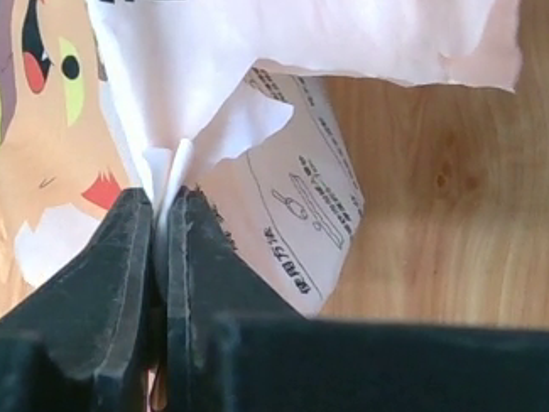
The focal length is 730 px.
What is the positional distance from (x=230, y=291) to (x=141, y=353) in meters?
0.01

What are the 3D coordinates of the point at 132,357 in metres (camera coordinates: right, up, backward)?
(-0.015, -0.015, -0.074)

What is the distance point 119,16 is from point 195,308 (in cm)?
6.9

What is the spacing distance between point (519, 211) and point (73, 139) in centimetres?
18.3

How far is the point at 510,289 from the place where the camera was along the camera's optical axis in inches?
11.76

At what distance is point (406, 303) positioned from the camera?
0.30 metres

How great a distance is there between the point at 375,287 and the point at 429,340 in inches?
10.67

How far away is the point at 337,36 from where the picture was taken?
0.514 ft

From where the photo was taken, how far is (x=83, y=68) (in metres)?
0.19

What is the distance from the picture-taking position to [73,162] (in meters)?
0.19

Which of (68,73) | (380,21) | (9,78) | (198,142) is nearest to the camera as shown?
(198,142)

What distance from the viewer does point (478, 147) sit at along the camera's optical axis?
11.82 inches

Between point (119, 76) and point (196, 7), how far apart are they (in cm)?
2.3

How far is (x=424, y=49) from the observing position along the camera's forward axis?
0.538 ft

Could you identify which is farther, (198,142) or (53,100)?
(53,100)

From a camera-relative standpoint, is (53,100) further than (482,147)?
No

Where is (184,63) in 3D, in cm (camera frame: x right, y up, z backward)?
(-1.8, 2.8, -14.0)

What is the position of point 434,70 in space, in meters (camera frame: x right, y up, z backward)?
(0.035, 0.030, -0.166)

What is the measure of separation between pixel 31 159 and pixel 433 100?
0.557 feet

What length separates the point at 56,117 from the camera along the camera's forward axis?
7.69 inches

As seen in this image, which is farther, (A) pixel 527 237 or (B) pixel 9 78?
(A) pixel 527 237

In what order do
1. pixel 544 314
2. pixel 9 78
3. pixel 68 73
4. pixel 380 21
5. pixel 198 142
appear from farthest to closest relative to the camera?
1. pixel 544 314
2. pixel 9 78
3. pixel 68 73
4. pixel 380 21
5. pixel 198 142

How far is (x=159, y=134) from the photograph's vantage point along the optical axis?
0.13 metres
